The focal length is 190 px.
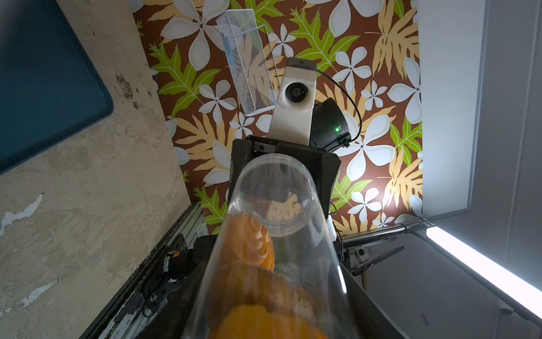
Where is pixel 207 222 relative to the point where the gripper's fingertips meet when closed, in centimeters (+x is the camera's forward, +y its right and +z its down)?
(71.4, -26.4, 16.7)

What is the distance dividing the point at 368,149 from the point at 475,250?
43.9cm

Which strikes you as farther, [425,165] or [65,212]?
[425,165]

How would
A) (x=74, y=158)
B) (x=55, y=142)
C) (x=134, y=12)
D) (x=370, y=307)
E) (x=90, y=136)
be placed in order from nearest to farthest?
(x=370, y=307), (x=55, y=142), (x=74, y=158), (x=90, y=136), (x=134, y=12)

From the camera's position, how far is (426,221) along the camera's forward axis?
0.807m

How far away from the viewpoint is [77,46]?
35.5cm

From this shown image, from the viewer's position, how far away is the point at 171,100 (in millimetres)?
703

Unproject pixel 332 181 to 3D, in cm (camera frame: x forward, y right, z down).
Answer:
(17.6, 5.9, 1.2)

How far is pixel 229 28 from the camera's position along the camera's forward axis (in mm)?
550

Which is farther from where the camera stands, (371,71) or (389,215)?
(389,215)

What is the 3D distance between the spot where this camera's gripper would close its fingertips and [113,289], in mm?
407

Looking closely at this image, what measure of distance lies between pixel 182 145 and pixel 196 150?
5.6 centimetres

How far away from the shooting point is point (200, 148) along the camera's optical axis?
742 mm

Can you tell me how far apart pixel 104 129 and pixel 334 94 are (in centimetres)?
68.3

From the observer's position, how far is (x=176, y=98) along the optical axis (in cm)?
70.1

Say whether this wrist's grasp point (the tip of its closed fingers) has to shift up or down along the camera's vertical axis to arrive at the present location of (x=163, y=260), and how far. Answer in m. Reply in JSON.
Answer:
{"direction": "down", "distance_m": 0.168}

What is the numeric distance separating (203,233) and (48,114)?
57.7cm

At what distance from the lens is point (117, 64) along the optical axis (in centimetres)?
46.3

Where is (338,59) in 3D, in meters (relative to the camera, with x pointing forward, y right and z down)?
(0.681, 0.249, -0.363)

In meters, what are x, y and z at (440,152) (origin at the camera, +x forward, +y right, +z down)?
(0.787, 0.710, -0.057)

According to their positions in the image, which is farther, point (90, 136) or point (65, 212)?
point (90, 136)

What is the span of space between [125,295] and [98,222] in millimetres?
143

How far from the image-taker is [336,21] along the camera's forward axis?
65.8cm

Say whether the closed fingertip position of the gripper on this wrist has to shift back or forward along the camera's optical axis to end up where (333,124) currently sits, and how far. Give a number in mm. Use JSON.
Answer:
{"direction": "forward", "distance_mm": 173}

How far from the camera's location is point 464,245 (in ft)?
2.082

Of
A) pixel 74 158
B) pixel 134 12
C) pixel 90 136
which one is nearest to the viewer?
pixel 74 158
